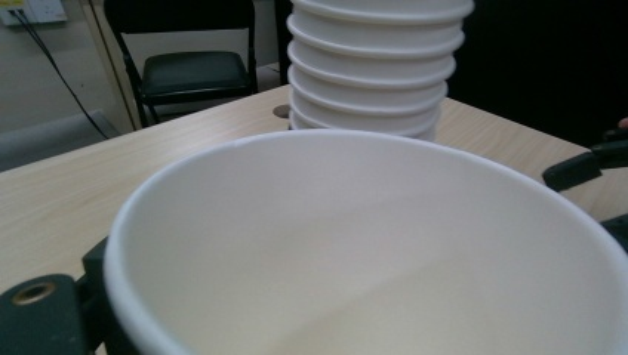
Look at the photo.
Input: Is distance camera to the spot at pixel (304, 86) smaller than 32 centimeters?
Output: Yes.
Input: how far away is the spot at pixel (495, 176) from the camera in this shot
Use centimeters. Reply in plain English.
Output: 8.5 centimeters or so.
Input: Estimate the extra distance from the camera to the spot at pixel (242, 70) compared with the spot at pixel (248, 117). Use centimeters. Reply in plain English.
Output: About 80.1 centimeters further away.
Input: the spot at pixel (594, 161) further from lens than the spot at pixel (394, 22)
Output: Yes.
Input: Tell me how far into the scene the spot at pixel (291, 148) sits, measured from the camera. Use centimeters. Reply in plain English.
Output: Estimated at 9.2 centimeters.
